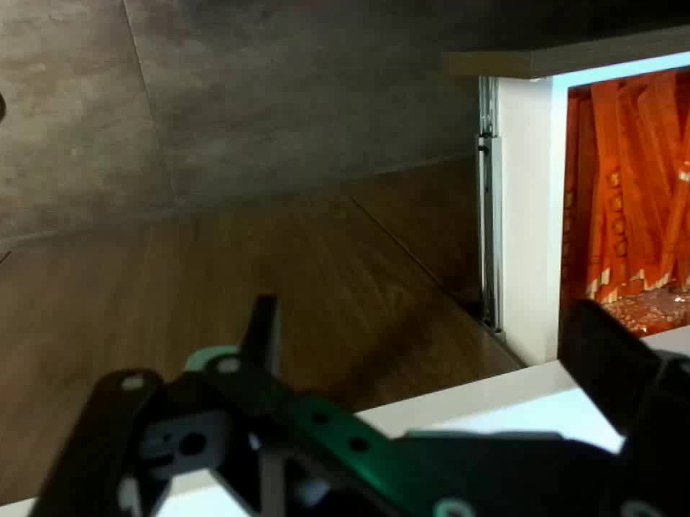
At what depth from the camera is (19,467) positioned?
46.2cm

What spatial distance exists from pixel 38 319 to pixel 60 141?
0.48 metres

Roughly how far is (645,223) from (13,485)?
64.4 cm

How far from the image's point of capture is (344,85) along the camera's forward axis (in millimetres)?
1153

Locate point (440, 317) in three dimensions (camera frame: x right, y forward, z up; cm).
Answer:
(10.3, 57.4, -6.3)

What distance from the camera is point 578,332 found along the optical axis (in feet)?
0.50

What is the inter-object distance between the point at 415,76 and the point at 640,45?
0.82 m

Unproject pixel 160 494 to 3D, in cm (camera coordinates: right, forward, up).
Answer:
(-3.7, 10.3, -4.7)

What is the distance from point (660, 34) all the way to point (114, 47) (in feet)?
3.12

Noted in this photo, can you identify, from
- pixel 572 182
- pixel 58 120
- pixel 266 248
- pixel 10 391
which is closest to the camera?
pixel 572 182

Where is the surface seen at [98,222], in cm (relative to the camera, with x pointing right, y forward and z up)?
(-53.9, 113.0, 8.0)

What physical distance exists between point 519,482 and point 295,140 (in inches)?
44.74

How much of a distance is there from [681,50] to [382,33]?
0.82 meters

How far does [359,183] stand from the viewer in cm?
109.2

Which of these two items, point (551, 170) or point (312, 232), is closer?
point (551, 170)

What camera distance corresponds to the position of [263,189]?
119.5cm

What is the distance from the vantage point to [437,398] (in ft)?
1.46

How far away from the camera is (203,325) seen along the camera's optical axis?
2.096 ft

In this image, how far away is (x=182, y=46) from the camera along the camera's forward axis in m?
1.04

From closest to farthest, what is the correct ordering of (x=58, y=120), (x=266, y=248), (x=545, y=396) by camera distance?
(x=545, y=396) < (x=266, y=248) < (x=58, y=120)

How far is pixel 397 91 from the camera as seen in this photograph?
3.884 feet

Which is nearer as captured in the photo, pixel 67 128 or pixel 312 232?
pixel 312 232

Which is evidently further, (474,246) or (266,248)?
(266,248)
